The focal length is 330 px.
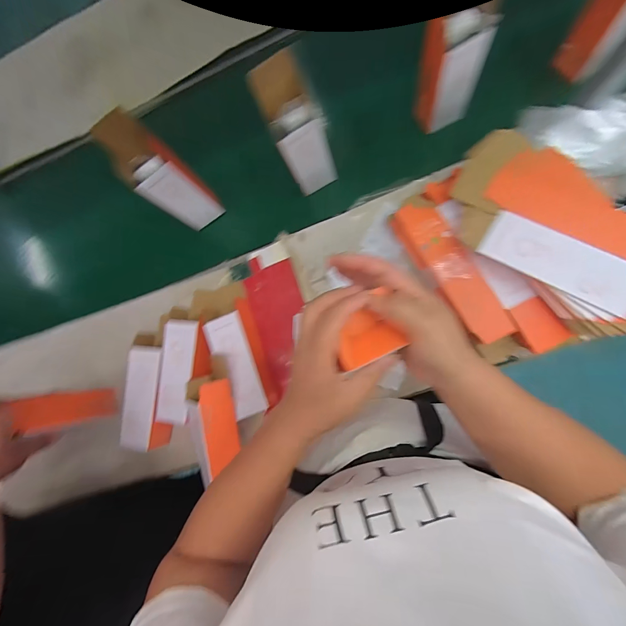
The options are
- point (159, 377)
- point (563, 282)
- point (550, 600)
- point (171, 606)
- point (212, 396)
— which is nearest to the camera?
point (550, 600)

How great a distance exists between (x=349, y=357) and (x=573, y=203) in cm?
41.0

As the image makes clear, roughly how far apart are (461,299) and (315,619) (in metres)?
0.392

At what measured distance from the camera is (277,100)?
1.449 feet

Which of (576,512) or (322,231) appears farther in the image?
(322,231)

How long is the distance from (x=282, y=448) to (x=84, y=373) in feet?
1.936

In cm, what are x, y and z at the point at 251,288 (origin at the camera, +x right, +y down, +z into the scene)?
(-11.6, -4.6, 61.2)

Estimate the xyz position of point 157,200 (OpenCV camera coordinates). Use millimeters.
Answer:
(-260, -189, 545)

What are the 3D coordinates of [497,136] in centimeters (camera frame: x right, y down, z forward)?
(25.0, -23.8, 44.0)

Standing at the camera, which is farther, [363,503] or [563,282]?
[563,282]

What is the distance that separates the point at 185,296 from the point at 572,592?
2.118 feet

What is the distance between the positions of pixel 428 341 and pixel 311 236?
395 millimetres

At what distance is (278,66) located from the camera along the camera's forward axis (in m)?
0.417

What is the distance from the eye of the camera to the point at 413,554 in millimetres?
190

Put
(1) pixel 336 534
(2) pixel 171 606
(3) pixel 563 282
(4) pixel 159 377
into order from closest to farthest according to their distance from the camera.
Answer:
(1) pixel 336 534 → (2) pixel 171 606 → (3) pixel 563 282 → (4) pixel 159 377

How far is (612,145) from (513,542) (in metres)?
0.573

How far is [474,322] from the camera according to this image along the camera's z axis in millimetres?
446

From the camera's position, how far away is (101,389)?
0.654 meters

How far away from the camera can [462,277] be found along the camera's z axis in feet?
1.485

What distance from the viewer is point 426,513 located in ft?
0.676

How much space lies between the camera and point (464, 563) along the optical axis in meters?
0.180

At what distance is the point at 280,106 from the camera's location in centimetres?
44.7

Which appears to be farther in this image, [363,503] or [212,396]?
[212,396]
